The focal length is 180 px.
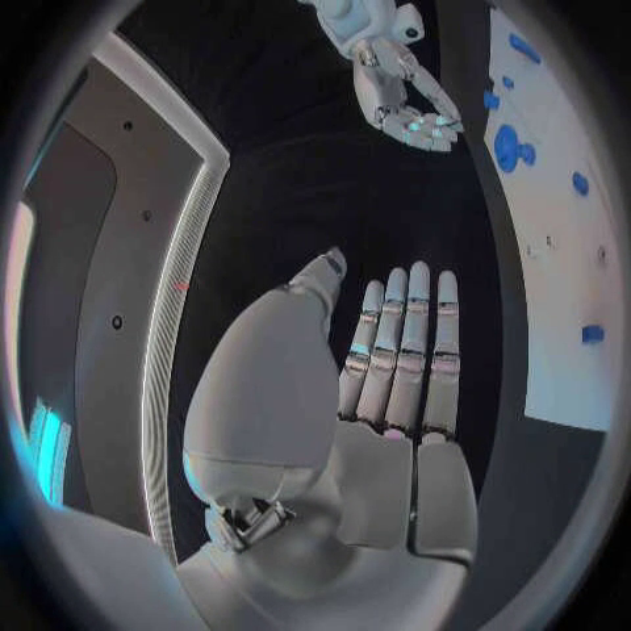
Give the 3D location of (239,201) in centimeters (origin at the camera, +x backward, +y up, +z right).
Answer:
(-106.1, 61.2, -51.7)

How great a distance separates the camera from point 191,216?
1097 millimetres

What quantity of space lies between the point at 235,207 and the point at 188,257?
1.478ft

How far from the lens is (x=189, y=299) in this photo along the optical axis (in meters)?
1.030

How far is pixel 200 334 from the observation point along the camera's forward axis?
90.7 cm

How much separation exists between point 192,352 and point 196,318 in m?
0.167

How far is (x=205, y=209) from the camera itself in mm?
1160

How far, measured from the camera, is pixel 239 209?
1035 mm

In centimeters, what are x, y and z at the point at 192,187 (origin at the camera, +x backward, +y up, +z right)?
(-108.6, 80.7, -97.6)

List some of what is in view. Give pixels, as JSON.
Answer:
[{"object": "board", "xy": [552, 301]}]

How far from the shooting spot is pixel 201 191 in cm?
114.3

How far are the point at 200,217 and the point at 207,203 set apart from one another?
0.379 ft

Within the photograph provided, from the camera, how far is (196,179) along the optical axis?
1106 millimetres

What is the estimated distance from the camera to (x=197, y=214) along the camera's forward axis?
1125mm

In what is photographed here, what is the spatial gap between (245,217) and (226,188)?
19.42 inches
